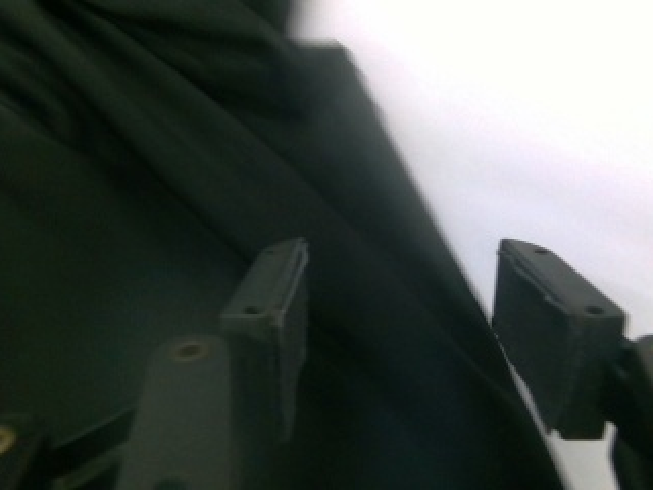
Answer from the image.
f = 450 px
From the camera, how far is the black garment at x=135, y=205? Depth: 7.1 inches.
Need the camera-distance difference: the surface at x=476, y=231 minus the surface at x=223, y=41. -1.8 inches.
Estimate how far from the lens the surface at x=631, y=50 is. Looks like 7.4 inches.
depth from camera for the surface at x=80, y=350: 5.9 inches or so.
